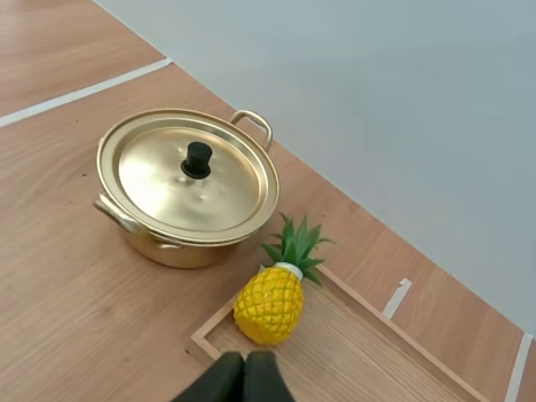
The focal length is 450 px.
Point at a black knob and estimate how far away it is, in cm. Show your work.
Location: (195, 166)
Opposite edges: (195, 178), (197, 142)
Apparent span = sqrt((197 - 195)^2 + (178 - 142)^2) = 36 px
Actual span ≈ 3.3 cm
Depth = focal length * actual span / apparent span = 450 * 3.3 / 36 = 41.2 cm
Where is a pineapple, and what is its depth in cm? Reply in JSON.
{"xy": [268, 307], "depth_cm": 37.1}
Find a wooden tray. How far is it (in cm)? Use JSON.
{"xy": [372, 389], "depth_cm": 42.4}
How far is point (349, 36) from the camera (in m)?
0.477
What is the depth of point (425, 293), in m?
0.538
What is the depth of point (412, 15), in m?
0.431
